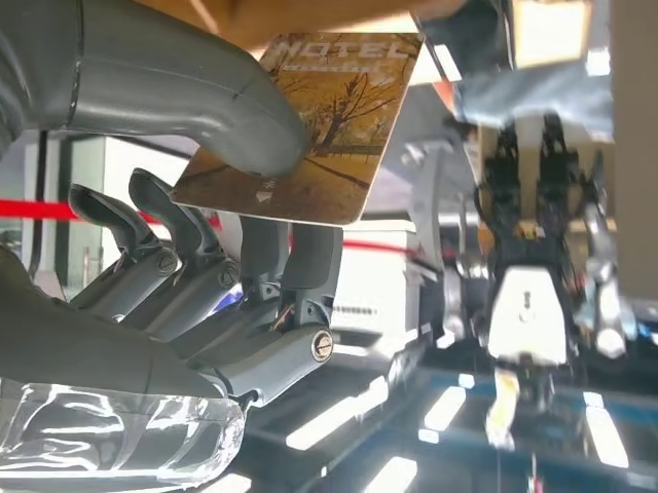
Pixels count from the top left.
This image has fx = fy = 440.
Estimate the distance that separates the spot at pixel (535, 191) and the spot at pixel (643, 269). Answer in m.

1.87

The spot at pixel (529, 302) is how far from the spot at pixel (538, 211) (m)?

0.38

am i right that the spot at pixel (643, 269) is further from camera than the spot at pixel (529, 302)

no

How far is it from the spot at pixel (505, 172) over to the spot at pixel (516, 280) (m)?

0.47

